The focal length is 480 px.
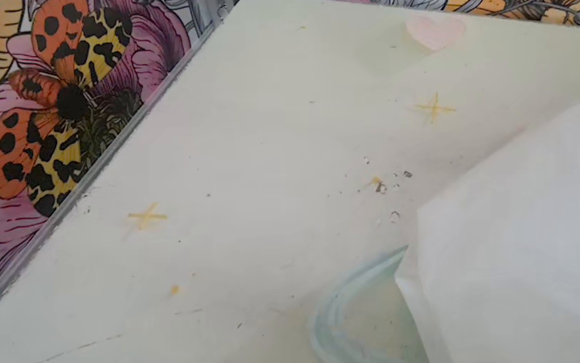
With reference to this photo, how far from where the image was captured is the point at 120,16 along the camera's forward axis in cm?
40.4

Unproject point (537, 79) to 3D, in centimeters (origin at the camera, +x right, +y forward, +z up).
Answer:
(18.7, 33.0, 7.2)

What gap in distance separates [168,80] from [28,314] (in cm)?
24.3

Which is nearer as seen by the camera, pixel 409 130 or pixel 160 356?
pixel 160 356

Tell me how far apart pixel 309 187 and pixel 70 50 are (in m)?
0.197

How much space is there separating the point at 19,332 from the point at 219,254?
97 millimetres

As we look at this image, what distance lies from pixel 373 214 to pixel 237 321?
90 mm

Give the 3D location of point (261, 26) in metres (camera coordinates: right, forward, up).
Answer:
(-0.023, 0.426, 0.130)

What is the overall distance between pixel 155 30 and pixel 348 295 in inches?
11.81

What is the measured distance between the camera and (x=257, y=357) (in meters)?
0.244

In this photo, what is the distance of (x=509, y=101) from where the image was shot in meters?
0.321

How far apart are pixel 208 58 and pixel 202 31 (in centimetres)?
11.4

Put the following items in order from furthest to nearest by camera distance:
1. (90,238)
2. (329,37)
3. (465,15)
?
(465,15), (329,37), (90,238)

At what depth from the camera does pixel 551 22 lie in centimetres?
40.3

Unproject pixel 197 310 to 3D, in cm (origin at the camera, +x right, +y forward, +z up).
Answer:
(-4.4, 26.6, -5.9)

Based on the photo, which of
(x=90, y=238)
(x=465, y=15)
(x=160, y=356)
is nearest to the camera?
(x=160, y=356)

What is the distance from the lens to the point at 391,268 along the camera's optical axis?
25.9 centimetres

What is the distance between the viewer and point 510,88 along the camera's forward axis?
1.078 ft

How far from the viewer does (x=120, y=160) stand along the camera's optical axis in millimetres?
343

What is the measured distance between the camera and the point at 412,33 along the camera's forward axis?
0.388 metres

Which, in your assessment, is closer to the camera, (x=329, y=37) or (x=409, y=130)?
(x=409, y=130)

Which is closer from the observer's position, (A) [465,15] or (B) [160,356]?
(B) [160,356]

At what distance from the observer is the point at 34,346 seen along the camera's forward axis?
27.0 cm
